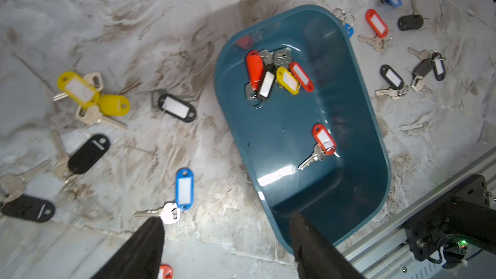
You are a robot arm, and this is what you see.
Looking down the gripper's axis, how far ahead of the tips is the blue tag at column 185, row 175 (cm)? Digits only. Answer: 11.5
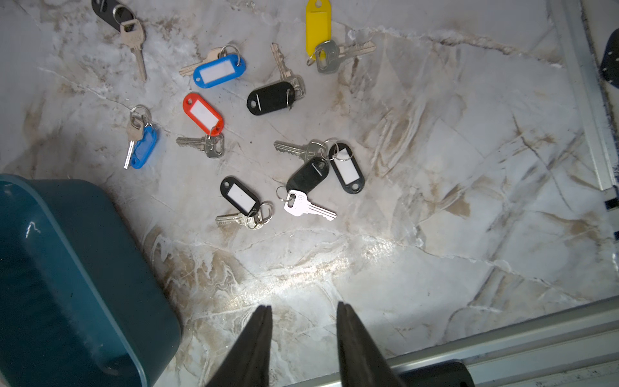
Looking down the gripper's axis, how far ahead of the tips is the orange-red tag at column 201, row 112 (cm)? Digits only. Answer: 16.4
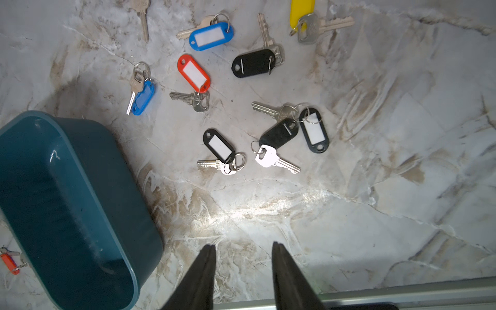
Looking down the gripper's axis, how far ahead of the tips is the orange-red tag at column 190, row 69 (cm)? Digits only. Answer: 16.1
